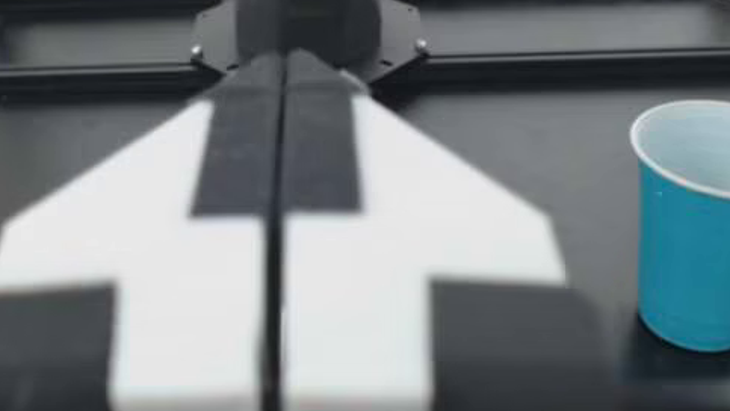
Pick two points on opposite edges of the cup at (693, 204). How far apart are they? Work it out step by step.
True span ≈ 14.1 cm
Edges: (693, 100), (693, 351)
Span in pixels = 351 - 100 = 251 px
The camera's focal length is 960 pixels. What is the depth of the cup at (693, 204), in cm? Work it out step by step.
Distance = focal length * true span / span in pixels = 960 * 14.1 / 251 = 53.9 cm
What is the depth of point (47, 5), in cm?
98.4
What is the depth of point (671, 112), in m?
0.554
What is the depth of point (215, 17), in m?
0.890
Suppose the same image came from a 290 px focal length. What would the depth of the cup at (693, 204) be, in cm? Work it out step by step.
Distance = focal length * true span / span in pixels = 290 * 14.1 / 251 = 16.3 cm
